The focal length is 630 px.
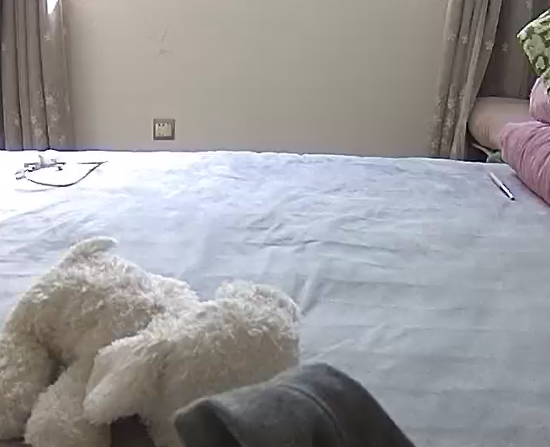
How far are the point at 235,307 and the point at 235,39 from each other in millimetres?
2074

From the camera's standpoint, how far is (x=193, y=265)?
0.798 meters

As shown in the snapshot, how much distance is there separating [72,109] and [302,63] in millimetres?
918

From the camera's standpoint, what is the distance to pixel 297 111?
2412 mm

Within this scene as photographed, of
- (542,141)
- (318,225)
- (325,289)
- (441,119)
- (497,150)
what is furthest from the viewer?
(441,119)

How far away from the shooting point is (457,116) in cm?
221.8

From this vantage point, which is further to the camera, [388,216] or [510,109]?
[510,109]

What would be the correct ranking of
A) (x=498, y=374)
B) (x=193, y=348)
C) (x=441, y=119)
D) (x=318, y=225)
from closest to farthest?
(x=193, y=348), (x=498, y=374), (x=318, y=225), (x=441, y=119)

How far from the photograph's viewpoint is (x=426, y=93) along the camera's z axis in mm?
2335

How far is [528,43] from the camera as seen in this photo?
1083 mm

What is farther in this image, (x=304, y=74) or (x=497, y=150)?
(x=304, y=74)

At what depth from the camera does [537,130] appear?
116.5 cm

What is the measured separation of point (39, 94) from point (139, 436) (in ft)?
6.914

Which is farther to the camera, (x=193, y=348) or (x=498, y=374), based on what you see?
(x=498, y=374)

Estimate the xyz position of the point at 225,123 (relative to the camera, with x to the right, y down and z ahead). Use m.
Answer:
(-0.192, -0.397, 2.454)

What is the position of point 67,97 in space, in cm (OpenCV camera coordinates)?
(-81.6, -52.4, 238.5)

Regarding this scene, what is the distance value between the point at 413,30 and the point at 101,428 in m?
2.163

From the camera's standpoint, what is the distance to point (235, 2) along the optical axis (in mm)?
2328

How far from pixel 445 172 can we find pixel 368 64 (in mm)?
1157

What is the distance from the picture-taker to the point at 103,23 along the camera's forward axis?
2.353 metres

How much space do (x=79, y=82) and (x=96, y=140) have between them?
0.829 ft

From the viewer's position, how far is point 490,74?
2199mm

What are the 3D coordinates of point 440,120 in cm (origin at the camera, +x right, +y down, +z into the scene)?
(59.8, -39.0, 224.2)
